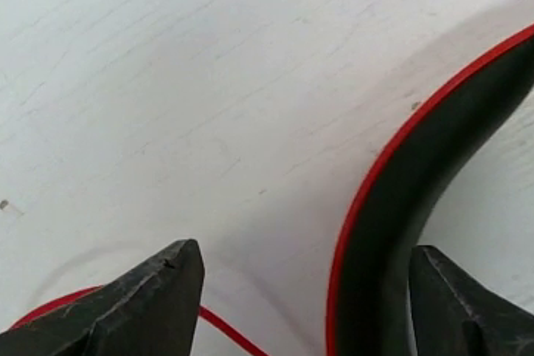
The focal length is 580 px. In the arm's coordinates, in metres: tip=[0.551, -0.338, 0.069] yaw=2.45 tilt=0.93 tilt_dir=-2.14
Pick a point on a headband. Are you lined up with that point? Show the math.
Headband: pixel (372, 275)
Spot straight below the gripper: (329, 247)
Offset right in the picture ≈ 0.016 m
Offset up in the picture ≈ -0.006 m
Picture right, in the arm's axes = (cos(yaw), sin(yaw)) = (cos(2.45), sin(2.45)) = (-0.770, 0.638)
Picture up, in the arm's axes = (-sin(yaw), cos(yaw)) = (-0.638, -0.770)
Move = offset right · picture right + offset up · picture up = 0.016 · (-0.770, 0.638) + (-0.006) · (-0.638, -0.770) = (-0.008, 0.015) m
Goal = tip + move = (0.551, -0.338) + (-0.008, 0.015) = (0.543, -0.323) m
Length of the move = √((-0.008)² + 0.015²) = 0.017 m
Lined up (within 0.02 m)? 0.017 < 0.02, so yes
